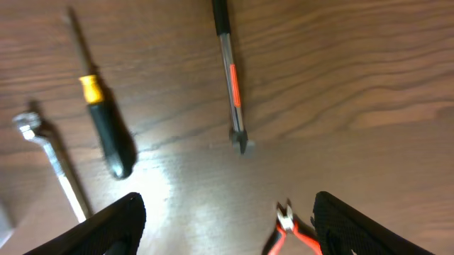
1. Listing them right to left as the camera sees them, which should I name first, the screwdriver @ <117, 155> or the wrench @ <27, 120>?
the screwdriver
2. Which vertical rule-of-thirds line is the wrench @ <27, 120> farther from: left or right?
right
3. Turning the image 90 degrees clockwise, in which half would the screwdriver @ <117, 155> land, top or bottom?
top
